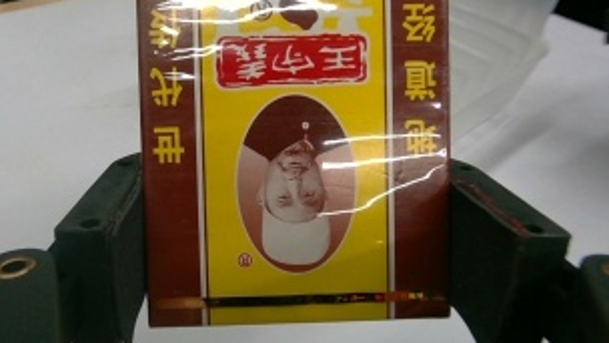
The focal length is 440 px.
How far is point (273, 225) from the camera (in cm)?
8.1
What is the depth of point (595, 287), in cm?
5.7
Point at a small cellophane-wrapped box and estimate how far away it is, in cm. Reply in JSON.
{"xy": [295, 63], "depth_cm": 7.7}
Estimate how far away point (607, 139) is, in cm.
31.6
